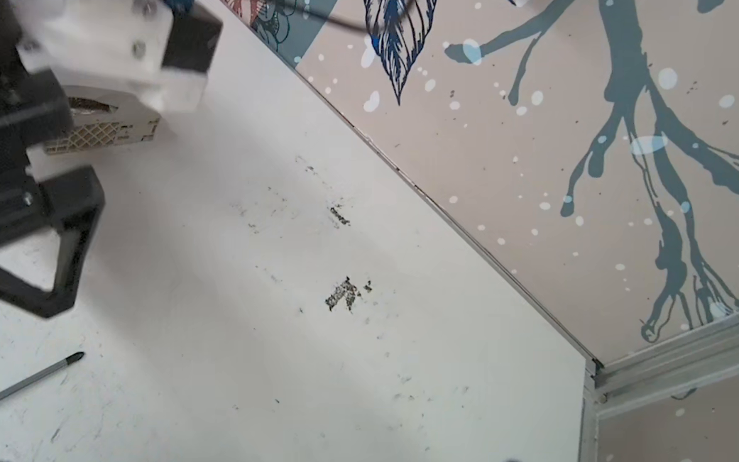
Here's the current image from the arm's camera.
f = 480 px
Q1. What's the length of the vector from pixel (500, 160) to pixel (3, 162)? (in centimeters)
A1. I get 58.0 cm.

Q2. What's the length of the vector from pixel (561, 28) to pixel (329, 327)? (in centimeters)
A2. I get 38.6 cm.

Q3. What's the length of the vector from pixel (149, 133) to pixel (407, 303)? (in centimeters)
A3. I get 30.5 cm.

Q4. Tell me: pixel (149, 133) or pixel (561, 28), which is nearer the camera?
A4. Pixel (149, 133), by the look of it.

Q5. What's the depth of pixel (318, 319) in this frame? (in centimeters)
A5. I'd estimate 43.4 cm.

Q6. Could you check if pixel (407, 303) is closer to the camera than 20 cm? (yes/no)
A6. No

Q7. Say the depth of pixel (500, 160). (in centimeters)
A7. Roughly 64.5 cm.

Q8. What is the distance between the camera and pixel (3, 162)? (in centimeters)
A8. Roughly 13.9 cm.

